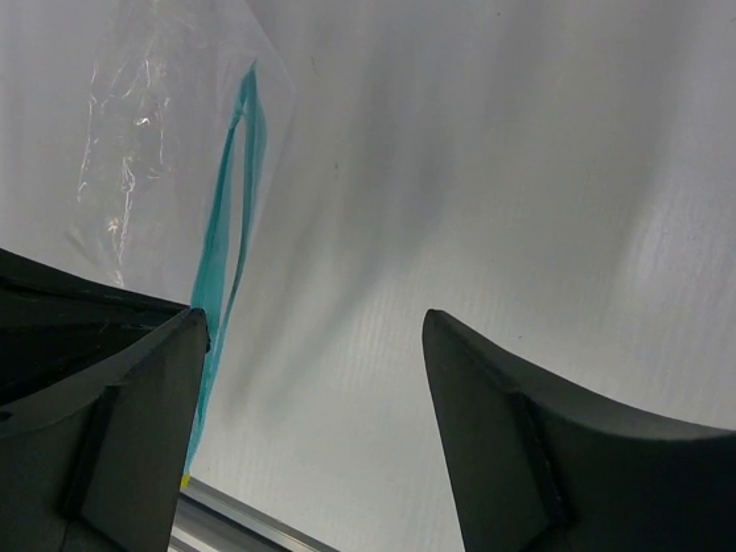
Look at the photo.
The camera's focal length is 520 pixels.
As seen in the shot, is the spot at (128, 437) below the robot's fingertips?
yes
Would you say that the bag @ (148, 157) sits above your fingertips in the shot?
yes
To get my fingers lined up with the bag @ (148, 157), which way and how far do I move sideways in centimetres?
9.8 centimetres to the left
